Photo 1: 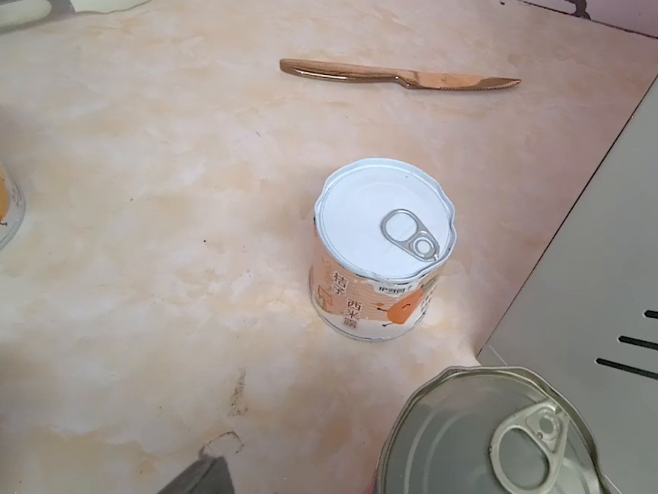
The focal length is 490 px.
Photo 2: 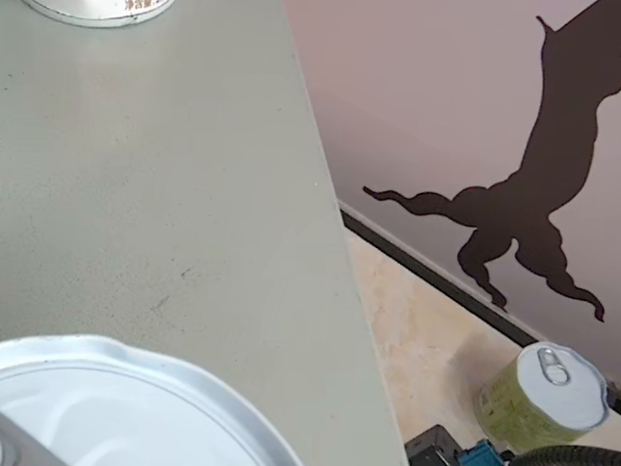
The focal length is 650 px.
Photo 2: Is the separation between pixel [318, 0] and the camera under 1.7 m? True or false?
true
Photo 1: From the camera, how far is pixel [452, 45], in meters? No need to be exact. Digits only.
0.46
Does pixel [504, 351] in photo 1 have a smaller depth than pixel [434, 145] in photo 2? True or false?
true
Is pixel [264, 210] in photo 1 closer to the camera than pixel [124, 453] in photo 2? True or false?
false
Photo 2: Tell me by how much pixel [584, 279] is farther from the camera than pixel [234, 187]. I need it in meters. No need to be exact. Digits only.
0.52
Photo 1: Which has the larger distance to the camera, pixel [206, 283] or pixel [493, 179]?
pixel [493, 179]
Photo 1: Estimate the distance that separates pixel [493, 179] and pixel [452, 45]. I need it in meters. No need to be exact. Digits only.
0.17
